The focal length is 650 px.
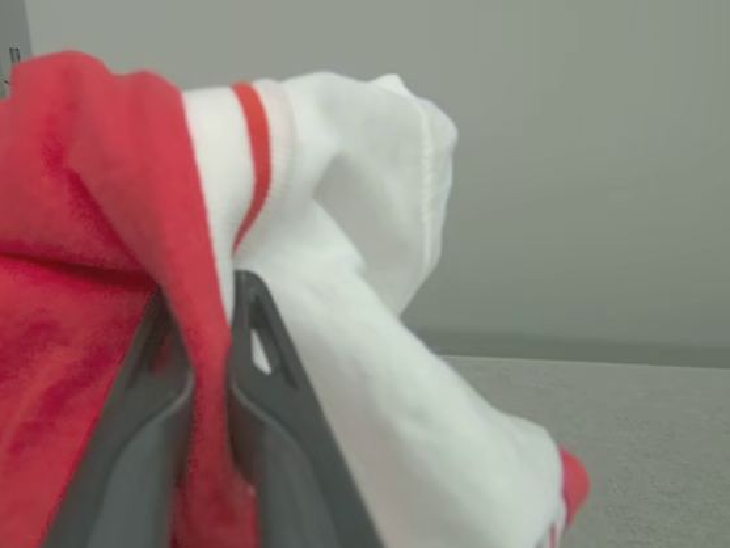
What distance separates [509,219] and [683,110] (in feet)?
0.47

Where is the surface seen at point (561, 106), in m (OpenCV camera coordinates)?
(0.139, -0.123, 0.515)

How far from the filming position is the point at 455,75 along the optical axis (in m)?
0.49

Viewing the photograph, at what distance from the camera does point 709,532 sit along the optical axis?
1.174ft

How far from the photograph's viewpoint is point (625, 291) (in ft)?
2.16

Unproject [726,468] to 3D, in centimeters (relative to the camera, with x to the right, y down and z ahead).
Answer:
(18.4, 10.2, 39.4)

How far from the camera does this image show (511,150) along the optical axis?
1.765 feet

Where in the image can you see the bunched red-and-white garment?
(4, 352)

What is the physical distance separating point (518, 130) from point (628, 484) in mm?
267

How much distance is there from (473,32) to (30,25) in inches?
12.47

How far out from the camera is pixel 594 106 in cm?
51.8

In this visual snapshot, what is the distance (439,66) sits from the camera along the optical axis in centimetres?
48.2

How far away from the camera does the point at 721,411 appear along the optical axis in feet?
1.42

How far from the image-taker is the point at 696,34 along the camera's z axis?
0.49 metres
